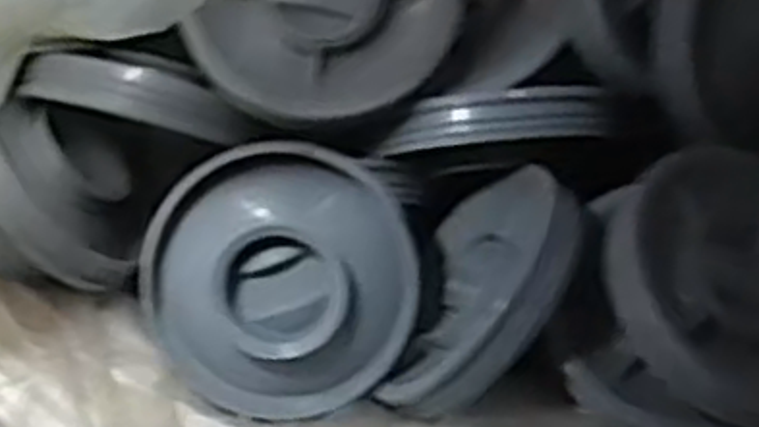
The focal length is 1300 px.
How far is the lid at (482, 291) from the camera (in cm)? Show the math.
Endpoints: (532, 164), (434, 419)
Actual size ~ 13.6 cm
Apparent size = sqrt((532 - 434)**2 + (419 - 164)**2) = 273 px
Distance from the camera = focal length * actual size / apparent size = 1300 * 13.6 / 273 = 64.8 cm
